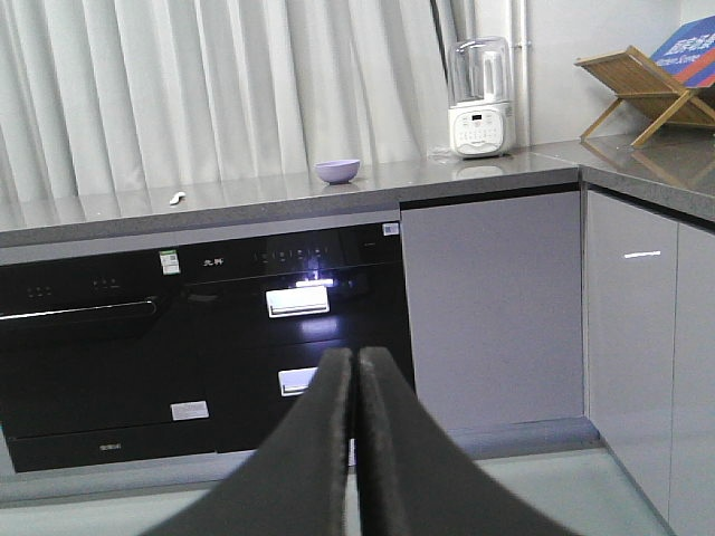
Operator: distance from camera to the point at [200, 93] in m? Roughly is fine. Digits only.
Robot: 2.0
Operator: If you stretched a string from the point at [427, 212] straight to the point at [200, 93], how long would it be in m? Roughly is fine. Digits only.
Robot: 1.0
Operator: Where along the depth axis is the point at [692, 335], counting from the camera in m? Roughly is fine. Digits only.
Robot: 1.0
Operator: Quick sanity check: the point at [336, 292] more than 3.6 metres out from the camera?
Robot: no
